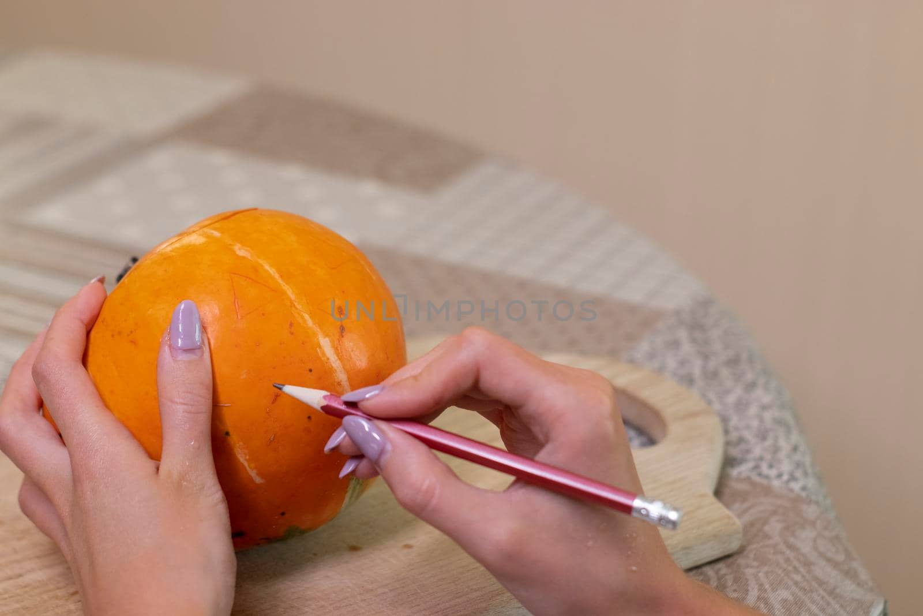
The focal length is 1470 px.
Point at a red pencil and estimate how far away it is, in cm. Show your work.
Pixel: (504, 461)
Edge pixels: (274, 383), (678, 519)
Apparent span = √((678 − 274)² + (519 − 383)²) = 426 px
True span ≈ 16.0 cm
Depth = focal length × true span ÷ apparent span = 1470 × 16.0 ÷ 426 = 55.2 cm
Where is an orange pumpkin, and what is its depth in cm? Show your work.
Pixel: (256, 350)
Edge pixels: (217, 214), (306, 530)
Apparent span = √((306 − 217)² + (530 − 214)²) = 328 px
True span ≈ 14.4 cm
Depth = focal length × true span ÷ apparent span = 1470 × 14.4 ÷ 328 = 64.5 cm
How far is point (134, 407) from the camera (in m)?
0.634
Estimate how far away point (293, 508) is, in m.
0.662
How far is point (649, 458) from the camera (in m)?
0.775
